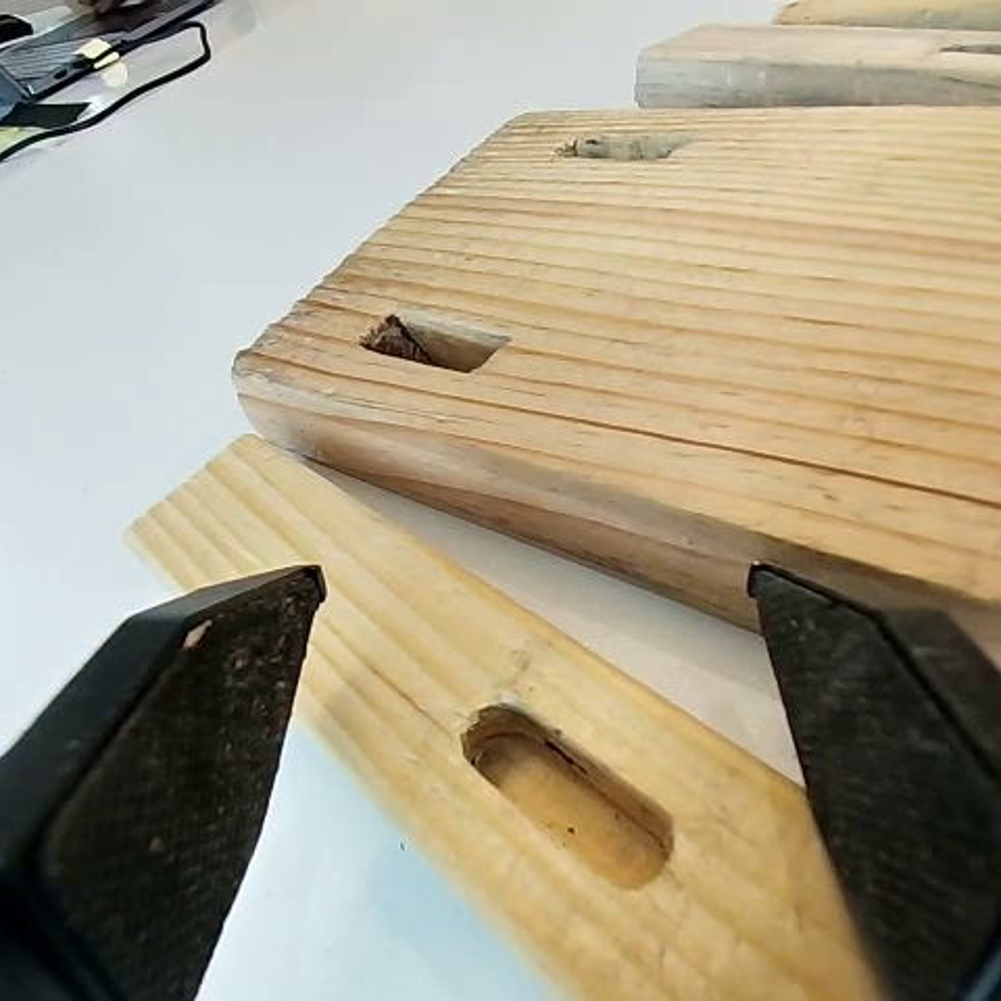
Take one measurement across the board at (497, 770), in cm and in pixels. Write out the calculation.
Real span ≈ 3.9 cm
Opposite edges: (436, 864), (579, 646)
Span in the image = sqrt((579 - 436)^2 + (864 - 646)^2) = 261 px
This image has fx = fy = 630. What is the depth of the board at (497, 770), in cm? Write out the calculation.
Depth = focal length * real span / span in the image = 630 * 3.9 / 261 = 9.4 cm
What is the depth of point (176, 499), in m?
0.149
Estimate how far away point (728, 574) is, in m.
0.108
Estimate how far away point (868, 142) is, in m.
0.161
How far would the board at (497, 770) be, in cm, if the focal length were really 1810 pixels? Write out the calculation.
Depth = focal length * real span / span in the image = 1810 * 3.9 / 261 = 27.0 cm
